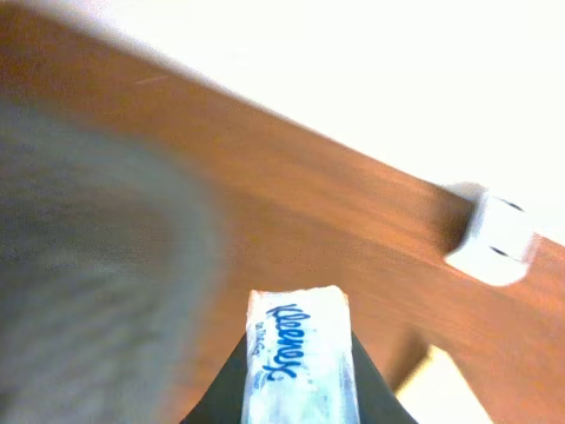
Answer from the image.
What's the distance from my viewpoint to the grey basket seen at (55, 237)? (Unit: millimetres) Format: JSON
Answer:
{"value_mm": 474}
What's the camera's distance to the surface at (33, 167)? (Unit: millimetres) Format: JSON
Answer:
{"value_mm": 495}
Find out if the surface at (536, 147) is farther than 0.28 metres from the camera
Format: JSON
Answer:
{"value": true}
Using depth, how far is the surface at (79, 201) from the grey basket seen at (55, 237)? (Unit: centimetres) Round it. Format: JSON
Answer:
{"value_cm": 5}
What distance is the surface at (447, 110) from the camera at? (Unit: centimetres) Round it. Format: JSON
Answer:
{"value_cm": 52}
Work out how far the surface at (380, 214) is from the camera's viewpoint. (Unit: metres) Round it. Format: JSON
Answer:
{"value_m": 0.62}
